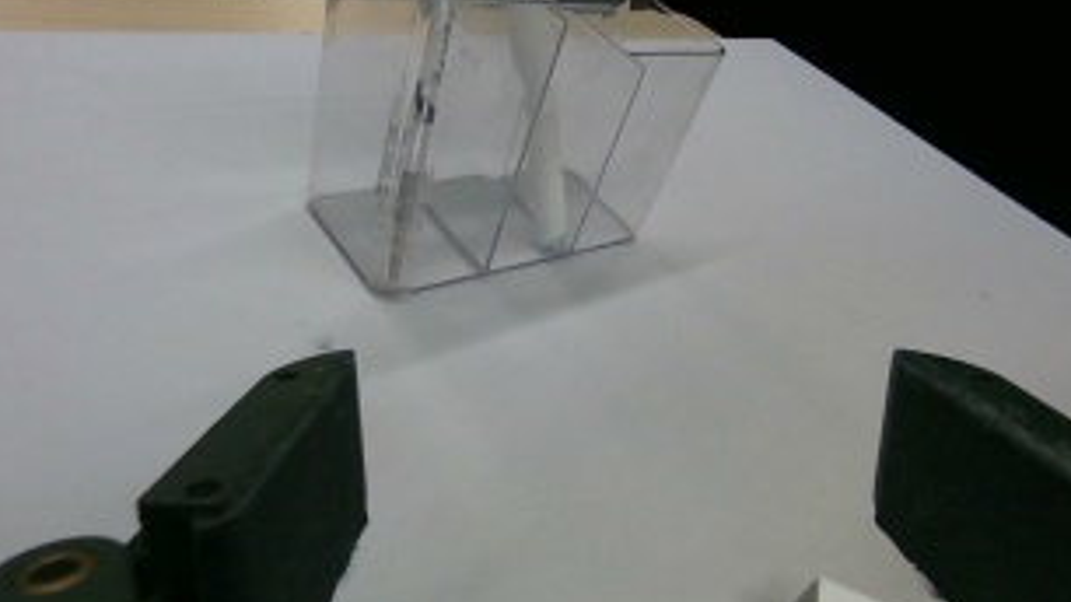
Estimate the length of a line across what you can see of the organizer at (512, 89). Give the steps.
Actual span ≈ 13.3 cm
Edges: (316, 99), (685, 130)
Apparent span = √((685 - 316)² + (130 - 99)²) = 370 px
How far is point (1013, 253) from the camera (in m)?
0.449
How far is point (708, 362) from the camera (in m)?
0.281
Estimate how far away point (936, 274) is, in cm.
39.6
